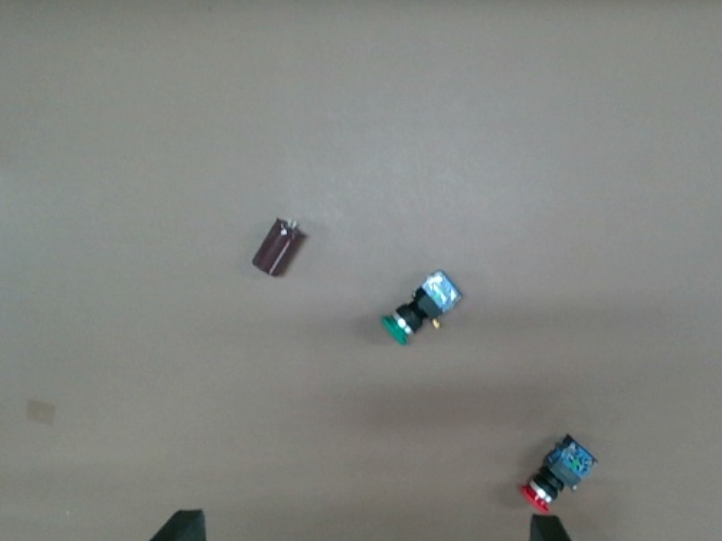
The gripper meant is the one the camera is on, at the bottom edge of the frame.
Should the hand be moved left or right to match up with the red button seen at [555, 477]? right
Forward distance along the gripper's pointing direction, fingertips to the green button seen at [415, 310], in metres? 0.378 m
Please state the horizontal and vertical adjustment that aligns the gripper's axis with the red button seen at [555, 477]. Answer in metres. right by 0.163 m and down by 0.140 m
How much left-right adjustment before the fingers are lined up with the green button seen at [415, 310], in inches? right by 0.8 in
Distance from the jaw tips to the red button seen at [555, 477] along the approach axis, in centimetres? 38.0 cm
